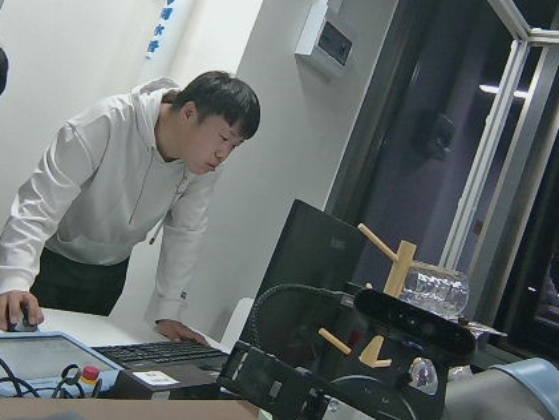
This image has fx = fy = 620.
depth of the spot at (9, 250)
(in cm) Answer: About 138.1 cm.
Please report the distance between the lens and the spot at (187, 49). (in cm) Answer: About 255.5 cm.
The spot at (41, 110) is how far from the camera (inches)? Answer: About 94.3 in.
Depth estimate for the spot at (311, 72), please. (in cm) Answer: About 278.9 cm.
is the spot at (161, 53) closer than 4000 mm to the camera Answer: Yep.
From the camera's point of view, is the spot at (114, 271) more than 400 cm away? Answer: Nope.
